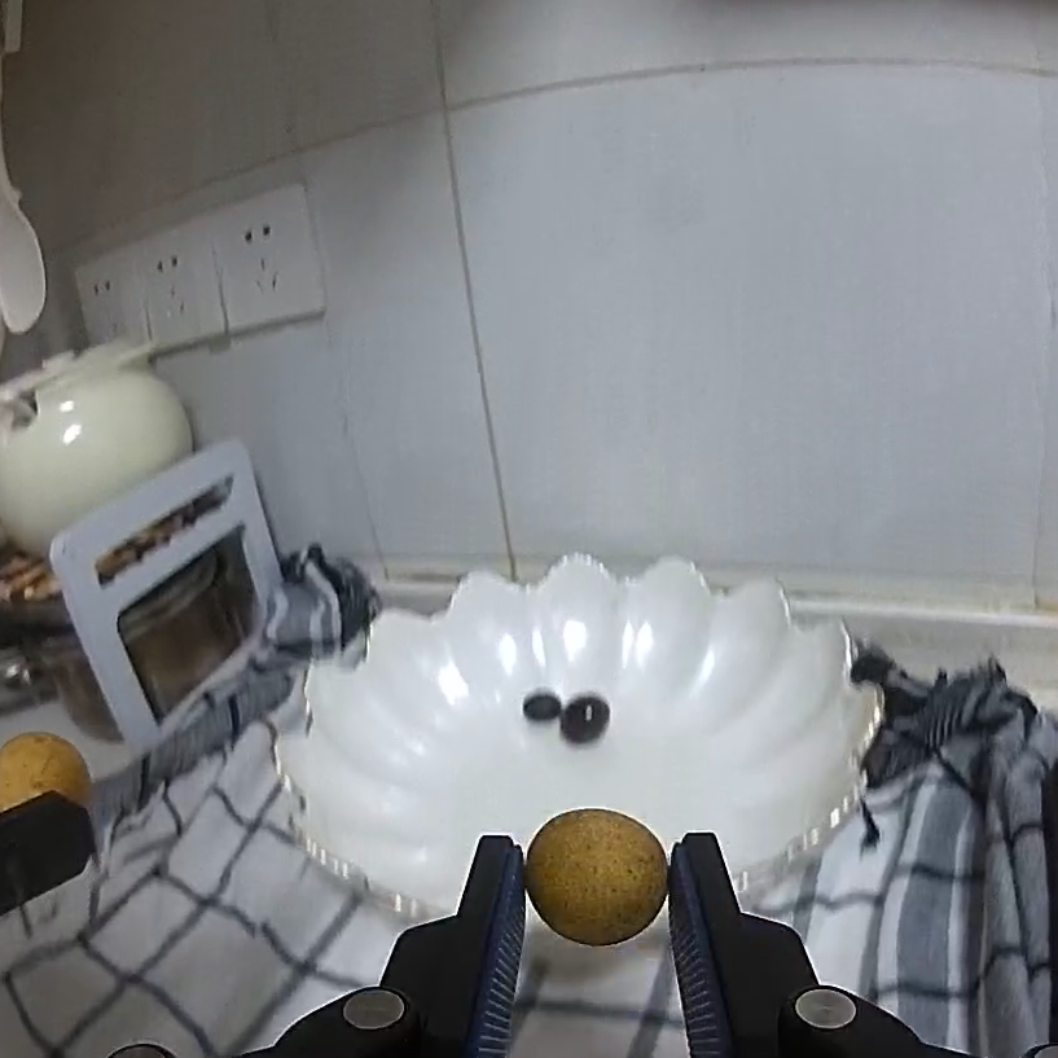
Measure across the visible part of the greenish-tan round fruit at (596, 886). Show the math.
Actual size ≈ 2.2 cm
Endpoints: (596, 808), (596, 947)
Size in the image = 947 - 808 = 139 px
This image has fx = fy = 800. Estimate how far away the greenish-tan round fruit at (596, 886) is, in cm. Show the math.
Distance = focal length · actual size / size in the image = 800 · 2.2 / 139 = 12.7 cm
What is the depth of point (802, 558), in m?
0.474
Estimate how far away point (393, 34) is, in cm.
36.5
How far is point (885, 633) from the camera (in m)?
0.464
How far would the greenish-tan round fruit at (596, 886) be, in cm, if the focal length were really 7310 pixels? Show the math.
Distance = focal length · actual size / size in the image = 7310 · 2.2 / 139 = 115.7 cm
